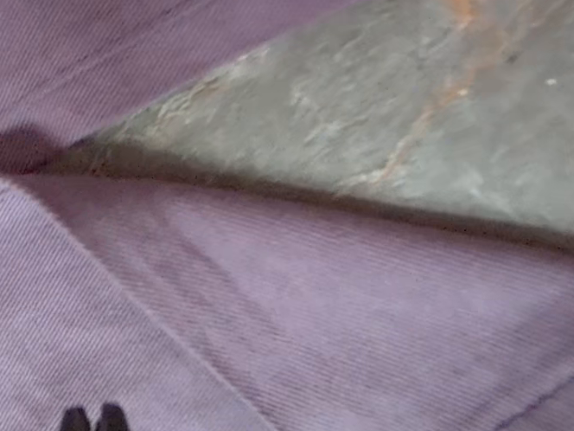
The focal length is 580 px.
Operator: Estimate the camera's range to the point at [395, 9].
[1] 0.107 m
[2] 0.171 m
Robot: 2
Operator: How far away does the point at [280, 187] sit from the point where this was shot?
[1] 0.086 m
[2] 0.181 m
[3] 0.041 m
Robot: 2
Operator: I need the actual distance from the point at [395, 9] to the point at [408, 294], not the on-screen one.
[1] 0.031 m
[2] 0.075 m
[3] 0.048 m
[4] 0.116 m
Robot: 2
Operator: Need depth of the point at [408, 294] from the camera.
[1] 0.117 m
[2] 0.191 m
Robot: 2
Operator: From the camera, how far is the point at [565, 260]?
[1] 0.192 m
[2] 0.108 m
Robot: 1
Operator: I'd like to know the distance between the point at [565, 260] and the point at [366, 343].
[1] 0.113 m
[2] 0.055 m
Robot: 2
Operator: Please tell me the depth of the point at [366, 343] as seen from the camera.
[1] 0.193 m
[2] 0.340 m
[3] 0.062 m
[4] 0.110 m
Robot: 1
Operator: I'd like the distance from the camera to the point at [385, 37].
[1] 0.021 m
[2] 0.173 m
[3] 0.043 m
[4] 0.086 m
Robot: 2
